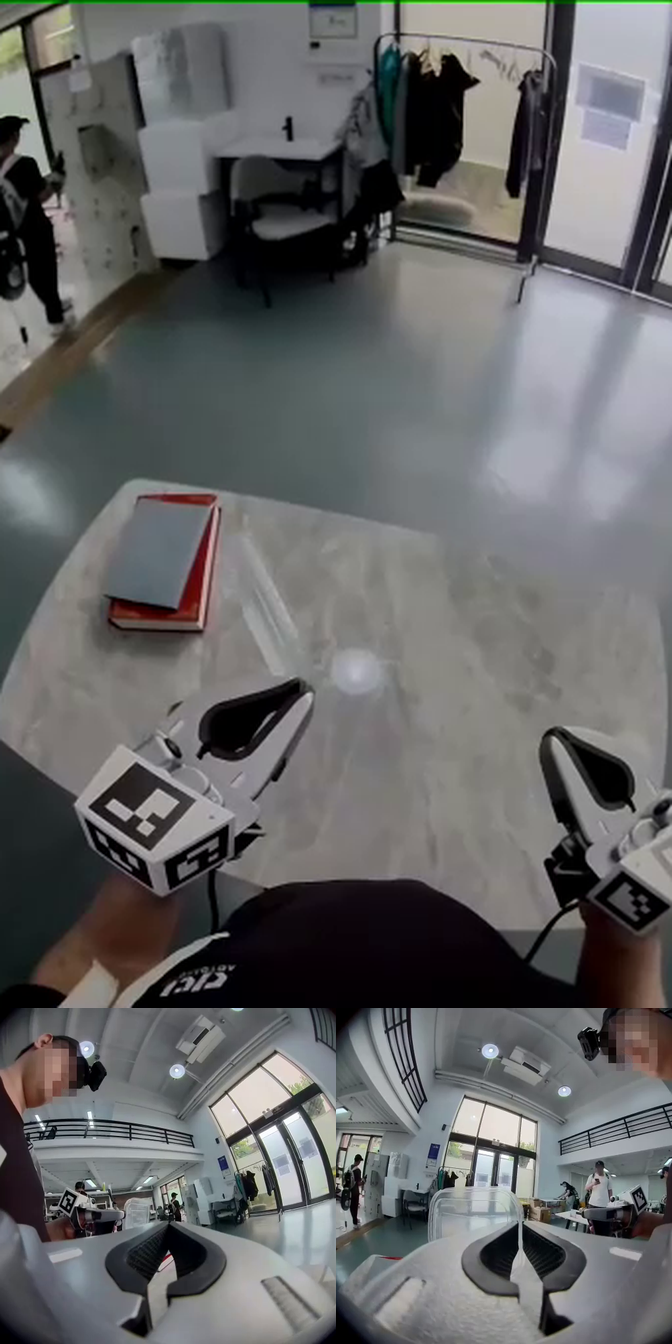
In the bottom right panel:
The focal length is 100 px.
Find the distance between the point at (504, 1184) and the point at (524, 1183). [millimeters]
892 millimeters
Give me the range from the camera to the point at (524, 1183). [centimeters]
399.6 centimeters
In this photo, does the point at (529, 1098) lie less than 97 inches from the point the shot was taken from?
no
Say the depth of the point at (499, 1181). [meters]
3.631 meters
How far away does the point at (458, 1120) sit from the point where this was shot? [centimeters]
317.6 centimeters
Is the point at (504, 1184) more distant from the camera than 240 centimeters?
yes
